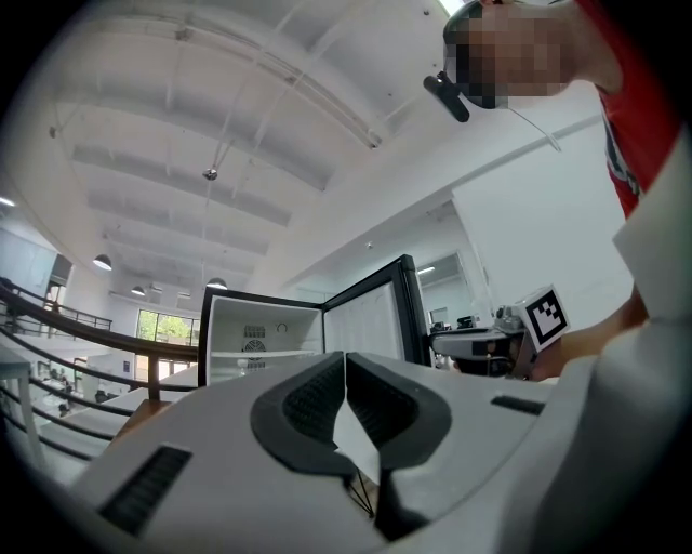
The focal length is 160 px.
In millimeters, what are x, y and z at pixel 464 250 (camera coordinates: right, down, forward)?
(2342, -511, 2812)

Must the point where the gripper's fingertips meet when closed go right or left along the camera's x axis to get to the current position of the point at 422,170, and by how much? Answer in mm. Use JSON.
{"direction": "right", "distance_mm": 769}

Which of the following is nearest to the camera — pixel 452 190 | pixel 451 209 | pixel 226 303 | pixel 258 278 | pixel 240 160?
pixel 226 303

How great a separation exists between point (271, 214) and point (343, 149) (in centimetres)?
226.0

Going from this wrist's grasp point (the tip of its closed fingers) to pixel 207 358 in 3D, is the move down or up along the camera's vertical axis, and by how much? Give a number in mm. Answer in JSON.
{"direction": "down", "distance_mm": 158}

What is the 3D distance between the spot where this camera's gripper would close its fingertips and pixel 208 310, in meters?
0.453

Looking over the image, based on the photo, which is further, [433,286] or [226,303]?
[433,286]

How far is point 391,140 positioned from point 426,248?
2357mm

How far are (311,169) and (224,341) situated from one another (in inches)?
117.96

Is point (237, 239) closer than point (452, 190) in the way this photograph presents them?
No

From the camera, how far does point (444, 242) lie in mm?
3141

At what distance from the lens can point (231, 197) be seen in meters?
2.920

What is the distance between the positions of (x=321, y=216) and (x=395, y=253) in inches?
84.14

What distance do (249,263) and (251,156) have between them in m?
4.009

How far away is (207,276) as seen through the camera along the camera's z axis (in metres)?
5.326

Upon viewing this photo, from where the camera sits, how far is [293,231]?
3.491 meters

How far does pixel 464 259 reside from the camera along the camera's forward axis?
109.94 inches

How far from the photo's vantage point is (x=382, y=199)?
1745 mm

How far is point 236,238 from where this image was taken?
4.147m

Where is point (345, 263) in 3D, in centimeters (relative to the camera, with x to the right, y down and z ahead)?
(-1.9, -40.3, 511.0)

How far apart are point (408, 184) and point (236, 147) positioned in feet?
8.179

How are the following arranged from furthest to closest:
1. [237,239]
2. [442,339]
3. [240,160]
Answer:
[237,239] > [240,160] > [442,339]

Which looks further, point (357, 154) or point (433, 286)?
point (433, 286)

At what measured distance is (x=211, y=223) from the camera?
11.112 feet

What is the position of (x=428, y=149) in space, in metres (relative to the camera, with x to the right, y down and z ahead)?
(0.882, -1.351, 1.381)

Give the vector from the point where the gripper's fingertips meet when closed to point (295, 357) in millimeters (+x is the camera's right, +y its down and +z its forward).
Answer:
(-232, 310, 559)

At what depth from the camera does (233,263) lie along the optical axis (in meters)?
5.028
